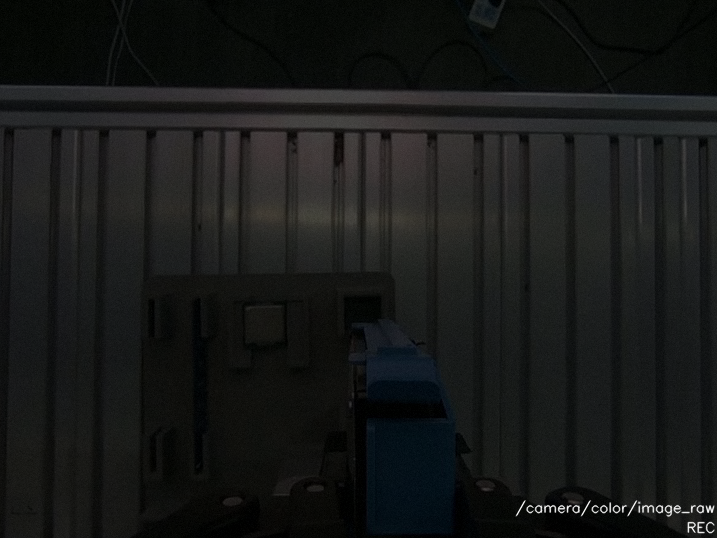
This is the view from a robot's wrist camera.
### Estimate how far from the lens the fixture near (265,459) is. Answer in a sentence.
The range from the camera to the fixture near (265,459) is 15.7 in.

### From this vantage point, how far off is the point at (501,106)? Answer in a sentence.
From the viewpoint of this photo, the point at (501,106) is 16.4 in away.

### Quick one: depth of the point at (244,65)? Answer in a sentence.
As far as I can tell, the point at (244,65) is 49.6 in from the camera.

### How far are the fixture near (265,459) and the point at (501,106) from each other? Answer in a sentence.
The estimated distance from the point at (501,106) to the fixture near (265,459) is 14.1 in.

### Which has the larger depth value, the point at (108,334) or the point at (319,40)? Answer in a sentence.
Ranking the point at (108,334) and the point at (319,40) by depth, the farther comes out as the point at (319,40).

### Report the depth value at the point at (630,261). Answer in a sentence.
Seen from the camera, the point at (630,261) lies at a depth of 16.4 in.

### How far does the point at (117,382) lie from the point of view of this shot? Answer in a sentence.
The camera is separated from the point at (117,382) by 15.9 in.

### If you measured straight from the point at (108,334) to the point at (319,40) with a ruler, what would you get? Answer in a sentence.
The Euclidean distance from the point at (108,334) to the point at (319,40) measures 42.6 in.

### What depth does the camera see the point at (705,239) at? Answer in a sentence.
From the viewpoint of this photo, the point at (705,239) is 16.6 in away.

